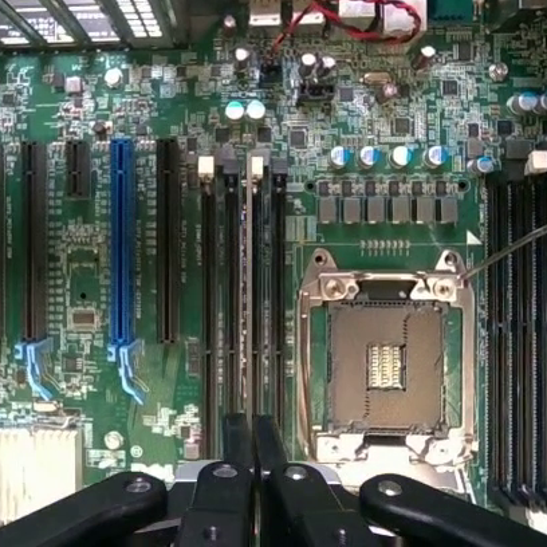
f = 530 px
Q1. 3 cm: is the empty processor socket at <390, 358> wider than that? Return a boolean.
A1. True

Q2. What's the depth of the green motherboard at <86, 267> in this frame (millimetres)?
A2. 243 mm.

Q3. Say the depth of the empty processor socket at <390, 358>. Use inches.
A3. 9.1 in.

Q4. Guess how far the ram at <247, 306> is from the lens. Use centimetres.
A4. 23.3 cm.

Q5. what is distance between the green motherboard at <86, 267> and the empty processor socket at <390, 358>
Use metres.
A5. 0.143 m.

